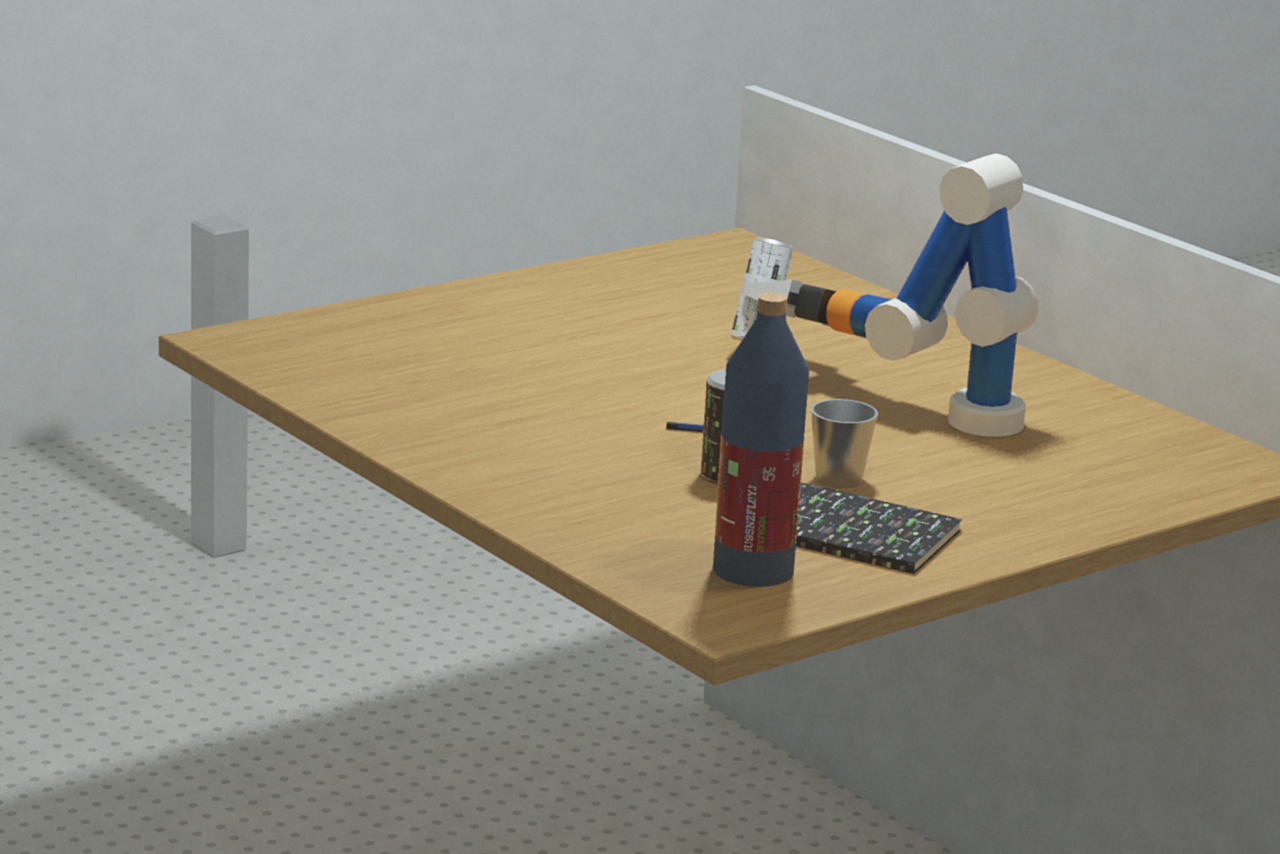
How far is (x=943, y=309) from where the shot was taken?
149.35 inches

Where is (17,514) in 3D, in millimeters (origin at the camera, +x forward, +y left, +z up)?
(5337, 1070, -150)

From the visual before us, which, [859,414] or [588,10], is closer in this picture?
[859,414]

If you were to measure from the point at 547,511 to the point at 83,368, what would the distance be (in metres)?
2.37

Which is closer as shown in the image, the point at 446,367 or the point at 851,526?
the point at 851,526

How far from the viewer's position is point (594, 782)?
14.847 feet

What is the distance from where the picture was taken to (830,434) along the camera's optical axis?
3554 millimetres

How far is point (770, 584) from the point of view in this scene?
3.31 m

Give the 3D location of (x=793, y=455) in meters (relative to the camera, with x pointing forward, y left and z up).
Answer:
(3.269, -0.162, -0.030)

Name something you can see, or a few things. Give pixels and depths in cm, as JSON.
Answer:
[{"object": "bottle", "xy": [761, 452], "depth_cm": 325.3}]

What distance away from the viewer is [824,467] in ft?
11.74

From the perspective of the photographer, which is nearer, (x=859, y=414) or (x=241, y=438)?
(x=859, y=414)

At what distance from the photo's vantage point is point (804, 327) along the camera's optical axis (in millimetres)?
4109

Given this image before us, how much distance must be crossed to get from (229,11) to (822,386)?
6.722ft

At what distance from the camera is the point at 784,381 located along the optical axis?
3228 millimetres

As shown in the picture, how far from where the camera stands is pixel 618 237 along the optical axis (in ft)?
20.29

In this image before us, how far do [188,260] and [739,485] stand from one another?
103.10 inches

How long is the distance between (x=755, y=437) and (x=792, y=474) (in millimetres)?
63
